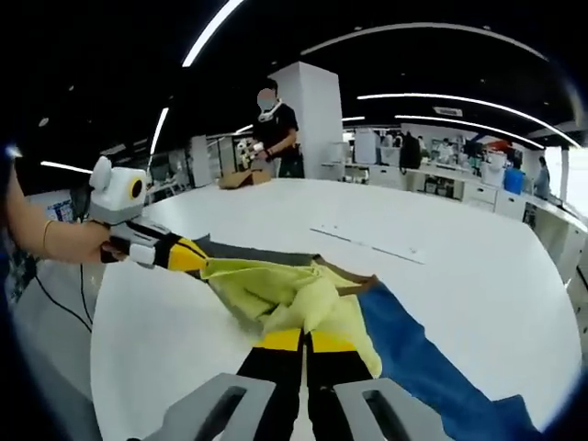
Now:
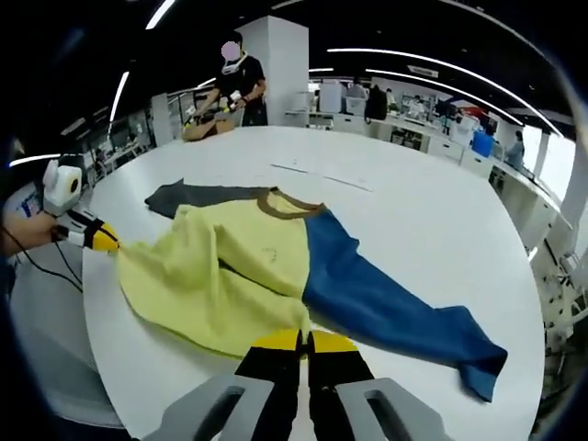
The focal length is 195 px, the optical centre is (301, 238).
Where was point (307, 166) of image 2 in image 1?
[350, 232]
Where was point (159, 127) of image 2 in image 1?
[198, 168]
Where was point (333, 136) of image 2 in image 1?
[372, 192]
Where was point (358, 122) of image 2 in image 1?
[394, 173]
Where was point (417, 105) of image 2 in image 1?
[446, 148]
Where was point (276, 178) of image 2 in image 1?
[316, 246]
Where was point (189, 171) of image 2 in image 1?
[221, 225]
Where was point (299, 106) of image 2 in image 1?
[334, 157]
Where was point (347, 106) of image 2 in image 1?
[382, 156]
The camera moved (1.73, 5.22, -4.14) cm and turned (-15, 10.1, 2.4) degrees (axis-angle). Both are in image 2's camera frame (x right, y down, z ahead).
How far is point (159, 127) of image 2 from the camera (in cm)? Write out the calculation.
In image 1: (198, 168)
Lens distortion: too large to triangulate
Depth ~ 372.9 cm
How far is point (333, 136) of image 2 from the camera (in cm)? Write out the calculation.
In image 1: (372, 192)
Lens distortion: too large to triangulate
Depth ~ 81.5 cm
